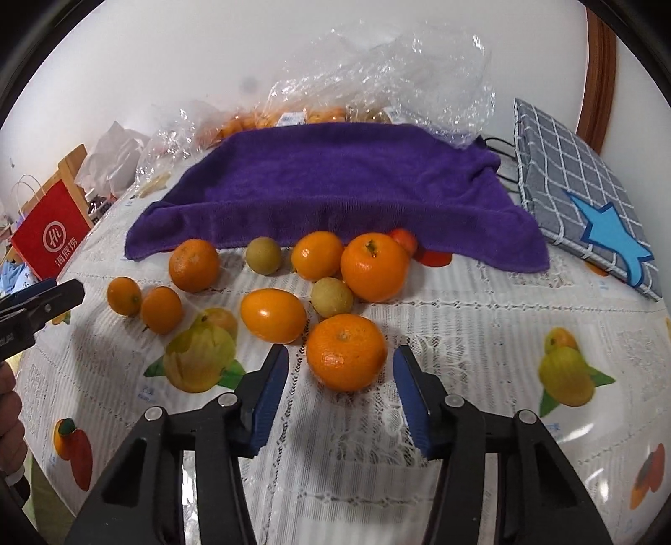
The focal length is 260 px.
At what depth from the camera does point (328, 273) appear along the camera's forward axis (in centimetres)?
16.6

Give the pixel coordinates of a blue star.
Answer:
(609, 231)

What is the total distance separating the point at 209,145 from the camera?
36.6cm

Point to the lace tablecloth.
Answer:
[336,461]

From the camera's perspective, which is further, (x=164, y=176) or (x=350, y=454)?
(x=164, y=176)

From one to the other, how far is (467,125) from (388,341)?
29.1cm

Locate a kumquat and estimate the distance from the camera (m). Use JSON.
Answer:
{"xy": [273, 315], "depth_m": 0.134}

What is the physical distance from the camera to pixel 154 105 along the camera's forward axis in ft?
1.370

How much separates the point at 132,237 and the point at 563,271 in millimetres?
415

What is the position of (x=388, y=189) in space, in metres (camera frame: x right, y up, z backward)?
(0.048, 0.094, -0.239)

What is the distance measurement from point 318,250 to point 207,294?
0.091m

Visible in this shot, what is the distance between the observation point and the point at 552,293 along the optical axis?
15.6 cm

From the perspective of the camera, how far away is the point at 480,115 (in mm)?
241

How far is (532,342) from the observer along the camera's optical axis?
0.443ft

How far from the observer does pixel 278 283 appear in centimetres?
17.9

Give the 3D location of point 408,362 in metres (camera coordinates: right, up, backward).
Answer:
(0.026, -0.029, -0.092)

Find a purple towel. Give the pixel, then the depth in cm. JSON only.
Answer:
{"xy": [336, 180], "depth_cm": 25.5}

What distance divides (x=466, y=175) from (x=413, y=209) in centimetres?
12.3

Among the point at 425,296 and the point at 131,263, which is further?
the point at 131,263

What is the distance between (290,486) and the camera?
0.315 feet

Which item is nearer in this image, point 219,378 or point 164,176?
point 219,378
